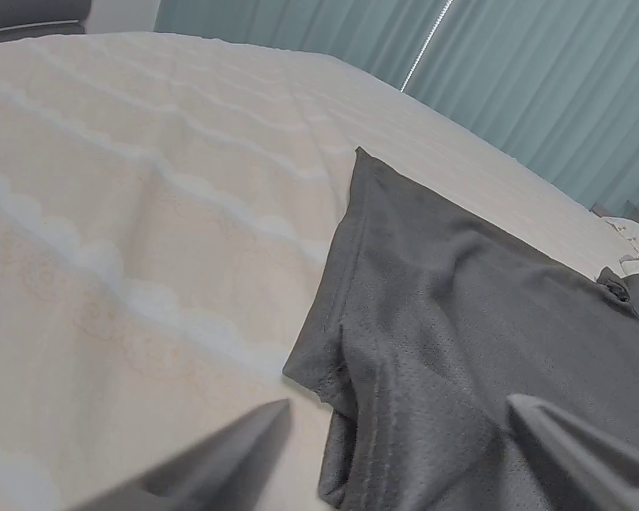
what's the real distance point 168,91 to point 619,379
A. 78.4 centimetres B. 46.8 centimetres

B. 46.8 centimetres

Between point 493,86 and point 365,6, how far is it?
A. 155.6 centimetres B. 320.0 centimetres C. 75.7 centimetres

C. 75.7 centimetres

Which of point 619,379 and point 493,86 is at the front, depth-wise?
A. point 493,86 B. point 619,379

B. point 619,379

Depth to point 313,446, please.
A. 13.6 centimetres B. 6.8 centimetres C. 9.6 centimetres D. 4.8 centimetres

C. 9.6 centimetres

